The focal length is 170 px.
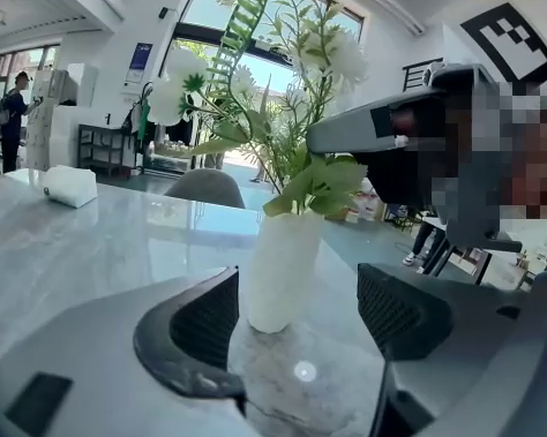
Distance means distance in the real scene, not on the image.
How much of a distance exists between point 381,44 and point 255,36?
2875 millimetres

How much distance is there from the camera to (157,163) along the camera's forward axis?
3017 mm

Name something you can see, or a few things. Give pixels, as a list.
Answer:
- slim white vase [279,268]

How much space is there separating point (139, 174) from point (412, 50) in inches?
264.87

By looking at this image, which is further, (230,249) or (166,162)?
(166,162)

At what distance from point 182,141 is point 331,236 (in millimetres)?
2704

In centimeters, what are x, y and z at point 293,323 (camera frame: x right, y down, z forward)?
(2.8, 17.3, 27.2)

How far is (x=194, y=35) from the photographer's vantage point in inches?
75.38

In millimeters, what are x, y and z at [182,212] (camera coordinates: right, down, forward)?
(-277, -11, 518)

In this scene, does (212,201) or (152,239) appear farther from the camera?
(212,201)

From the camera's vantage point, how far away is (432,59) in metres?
1.803

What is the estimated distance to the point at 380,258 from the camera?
204.2 cm

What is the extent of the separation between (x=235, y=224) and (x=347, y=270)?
1.124 feet

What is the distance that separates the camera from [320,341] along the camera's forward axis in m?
0.244

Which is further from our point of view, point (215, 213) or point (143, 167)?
point (143, 167)

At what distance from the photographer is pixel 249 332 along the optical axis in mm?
249

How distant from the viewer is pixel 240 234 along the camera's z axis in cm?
49.5

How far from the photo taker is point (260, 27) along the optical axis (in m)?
2.058
